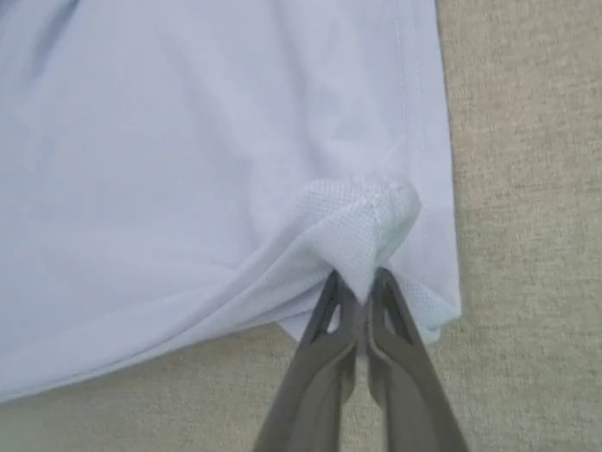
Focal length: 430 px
more distant of the point at <127, 213> / the point at <28, 173> = point at <28, 173>
depth to the point at <423, 158> (cm) = 15.4
the point at <162, 420> camera distance (cm) = 21.1
direct distance the point at <29, 1>–the point at <162, 420> (cm) = 33.0
camera range to the point at <586, 277> (cm) = 12.0
line length the point at <127, 213> to the point at <28, 173> (cm) = 10.6
deeper of the point at <152, 294> and the point at <29, 1> = point at <29, 1>
the point at <152, 294> / the point at <586, 277> distance (cm) = 18.3
